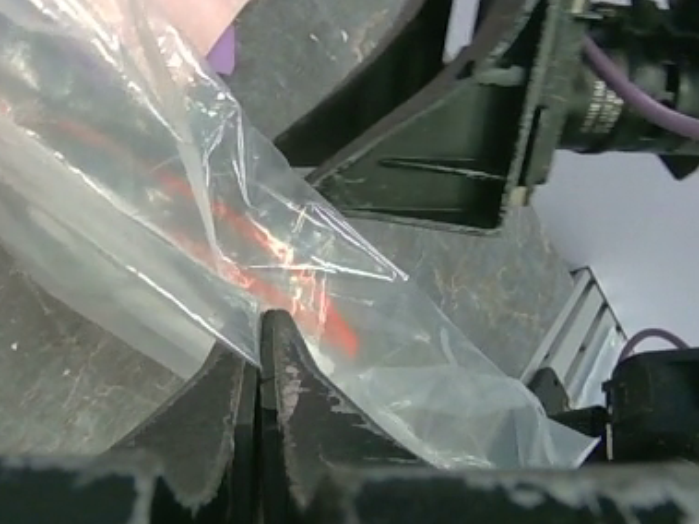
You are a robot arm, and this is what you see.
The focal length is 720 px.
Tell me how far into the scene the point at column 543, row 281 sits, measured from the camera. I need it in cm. about 72.6 centimetres
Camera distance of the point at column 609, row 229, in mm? about 793 millimetres
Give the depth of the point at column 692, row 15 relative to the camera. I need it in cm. about 27.9 centimetres
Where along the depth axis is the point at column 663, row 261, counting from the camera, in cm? about 78.1 centimetres
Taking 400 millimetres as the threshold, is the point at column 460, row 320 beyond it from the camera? yes
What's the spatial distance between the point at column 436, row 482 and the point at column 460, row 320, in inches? about 21.6 inches
